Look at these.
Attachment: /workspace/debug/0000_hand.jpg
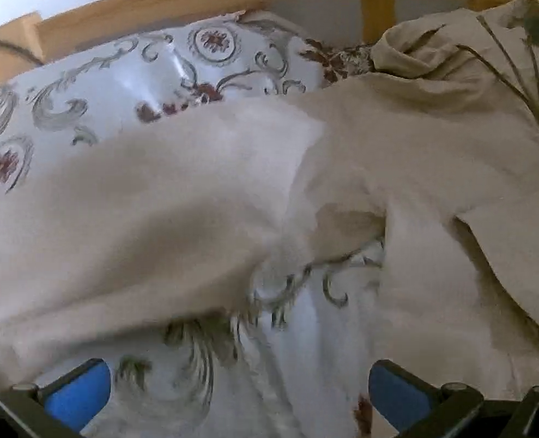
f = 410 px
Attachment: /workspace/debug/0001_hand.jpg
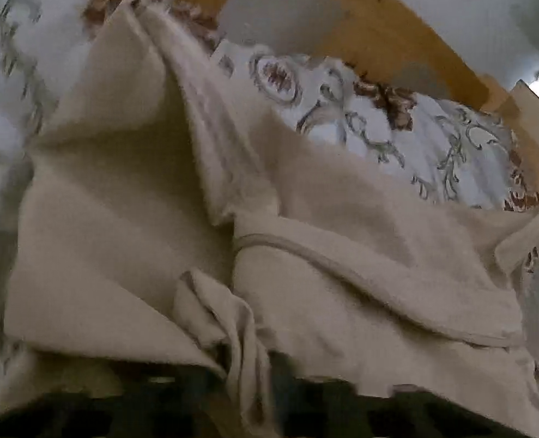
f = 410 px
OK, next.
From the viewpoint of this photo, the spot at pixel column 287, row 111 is 358 millimeters away.
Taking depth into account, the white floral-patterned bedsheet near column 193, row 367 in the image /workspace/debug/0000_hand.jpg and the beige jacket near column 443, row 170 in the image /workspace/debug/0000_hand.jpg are 309 millimeters apart.
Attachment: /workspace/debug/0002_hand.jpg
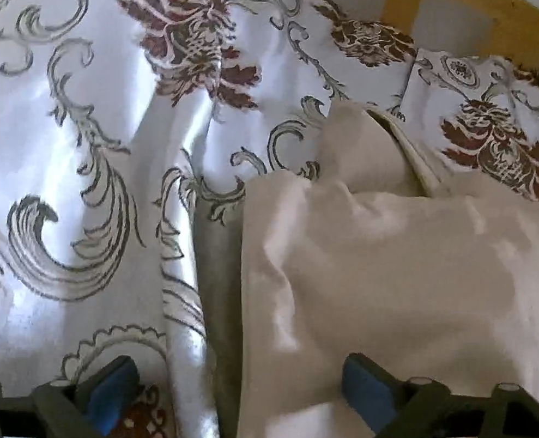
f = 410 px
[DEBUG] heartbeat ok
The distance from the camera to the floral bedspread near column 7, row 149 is 174 millimeters.
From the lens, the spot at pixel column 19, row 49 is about 216 millimeters away.
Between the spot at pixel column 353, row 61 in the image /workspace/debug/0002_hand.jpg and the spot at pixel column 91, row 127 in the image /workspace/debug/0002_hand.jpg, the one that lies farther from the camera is the spot at pixel column 353, row 61 in the image /workspace/debug/0002_hand.jpg.
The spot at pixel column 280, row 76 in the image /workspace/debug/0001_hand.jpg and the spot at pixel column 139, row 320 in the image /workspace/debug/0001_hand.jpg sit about 319 millimeters from each other.
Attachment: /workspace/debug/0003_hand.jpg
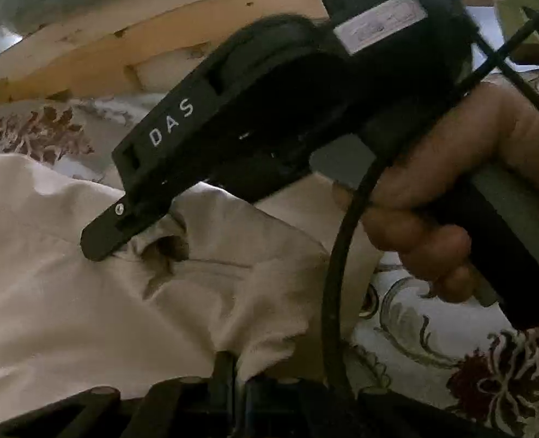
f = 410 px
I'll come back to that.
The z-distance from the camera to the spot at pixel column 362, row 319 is 230 millimeters.
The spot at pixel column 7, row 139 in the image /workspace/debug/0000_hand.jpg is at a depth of 325 millimeters.
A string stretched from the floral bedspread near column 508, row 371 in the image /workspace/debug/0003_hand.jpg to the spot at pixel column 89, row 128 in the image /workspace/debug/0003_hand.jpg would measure 584 millimeters.
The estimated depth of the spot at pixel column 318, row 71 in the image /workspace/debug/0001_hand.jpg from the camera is 428 millimeters.
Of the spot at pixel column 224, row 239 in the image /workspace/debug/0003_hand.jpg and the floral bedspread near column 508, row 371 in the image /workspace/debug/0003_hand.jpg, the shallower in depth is the spot at pixel column 224, row 239 in the image /workspace/debug/0003_hand.jpg.
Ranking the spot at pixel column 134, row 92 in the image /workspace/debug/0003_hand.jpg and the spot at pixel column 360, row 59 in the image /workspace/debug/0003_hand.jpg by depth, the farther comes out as the spot at pixel column 134, row 92 in the image /workspace/debug/0003_hand.jpg.
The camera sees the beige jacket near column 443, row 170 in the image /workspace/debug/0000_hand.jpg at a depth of 391 millimeters.
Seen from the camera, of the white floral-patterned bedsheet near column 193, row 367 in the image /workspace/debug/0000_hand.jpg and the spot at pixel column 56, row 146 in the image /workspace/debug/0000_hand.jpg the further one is the spot at pixel column 56, row 146 in the image /workspace/debug/0000_hand.jpg.
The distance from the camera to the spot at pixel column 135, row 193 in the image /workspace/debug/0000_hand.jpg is 305 millimeters.
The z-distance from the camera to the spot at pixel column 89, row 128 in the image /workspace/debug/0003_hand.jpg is 552 millimeters.
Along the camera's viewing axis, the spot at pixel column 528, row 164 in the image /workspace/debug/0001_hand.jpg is 544 millimeters out.
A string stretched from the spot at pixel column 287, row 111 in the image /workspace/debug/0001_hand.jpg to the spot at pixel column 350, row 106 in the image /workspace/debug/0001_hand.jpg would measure 104 millimeters.
